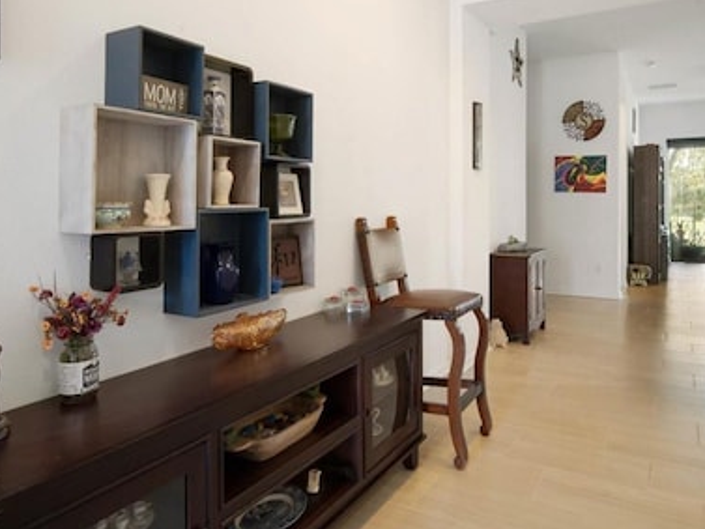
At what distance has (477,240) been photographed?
412 cm

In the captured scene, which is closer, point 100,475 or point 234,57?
point 100,475

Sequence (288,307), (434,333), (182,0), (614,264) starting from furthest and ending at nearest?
(614,264)
(434,333)
(288,307)
(182,0)

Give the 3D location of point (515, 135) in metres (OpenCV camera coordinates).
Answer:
(1.66, -1.32, 5.40)

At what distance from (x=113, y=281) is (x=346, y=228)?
4.37 ft

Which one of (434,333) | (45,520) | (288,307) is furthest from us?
(434,333)

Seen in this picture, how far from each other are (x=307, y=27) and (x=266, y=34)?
300mm

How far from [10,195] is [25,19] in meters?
0.46

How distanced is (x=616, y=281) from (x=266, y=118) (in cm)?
569

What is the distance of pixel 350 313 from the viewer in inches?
100

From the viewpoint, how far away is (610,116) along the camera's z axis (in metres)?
6.30

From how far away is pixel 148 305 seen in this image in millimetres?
1796

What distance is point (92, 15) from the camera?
157cm

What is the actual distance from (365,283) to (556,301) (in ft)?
13.9

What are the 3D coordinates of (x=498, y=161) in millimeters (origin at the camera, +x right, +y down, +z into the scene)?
(1474, -1044, 5371)

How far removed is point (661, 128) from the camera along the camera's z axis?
9594 mm

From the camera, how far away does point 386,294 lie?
315 centimetres

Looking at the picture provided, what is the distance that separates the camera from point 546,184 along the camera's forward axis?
6827mm

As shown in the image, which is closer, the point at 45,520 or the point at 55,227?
the point at 45,520

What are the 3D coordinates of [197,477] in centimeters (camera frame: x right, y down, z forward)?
(-38, 52, 142)

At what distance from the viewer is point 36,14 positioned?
144 cm

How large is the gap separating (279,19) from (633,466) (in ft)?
8.37
